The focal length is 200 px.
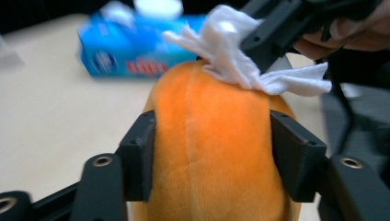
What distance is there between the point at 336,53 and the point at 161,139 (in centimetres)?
18.4

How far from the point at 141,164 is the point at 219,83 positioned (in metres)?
0.055

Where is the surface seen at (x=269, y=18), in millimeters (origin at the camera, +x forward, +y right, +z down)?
(94, 35, -44)

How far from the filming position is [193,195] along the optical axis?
7.0cm

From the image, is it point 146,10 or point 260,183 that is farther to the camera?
point 146,10

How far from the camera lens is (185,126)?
7.8cm

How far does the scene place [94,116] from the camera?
0.249 metres

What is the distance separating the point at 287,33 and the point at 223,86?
0.039 m

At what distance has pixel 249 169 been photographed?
0.074 m

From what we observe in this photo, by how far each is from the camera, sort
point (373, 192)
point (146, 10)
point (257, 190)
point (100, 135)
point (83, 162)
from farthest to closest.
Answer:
point (146, 10) → point (100, 135) → point (83, 162) → point (257, 190) → point (373, 192)

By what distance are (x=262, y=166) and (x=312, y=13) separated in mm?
79

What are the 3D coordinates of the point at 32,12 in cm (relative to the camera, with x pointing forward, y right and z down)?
(172.1, -140.9, -85.2)

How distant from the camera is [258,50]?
91mm

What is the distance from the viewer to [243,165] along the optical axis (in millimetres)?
74

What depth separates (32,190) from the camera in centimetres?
17.5

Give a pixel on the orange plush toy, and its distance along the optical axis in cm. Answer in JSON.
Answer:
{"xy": [211, 147], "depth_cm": 7.4}

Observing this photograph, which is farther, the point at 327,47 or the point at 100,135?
the point at 100,135

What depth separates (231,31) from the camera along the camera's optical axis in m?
0.085
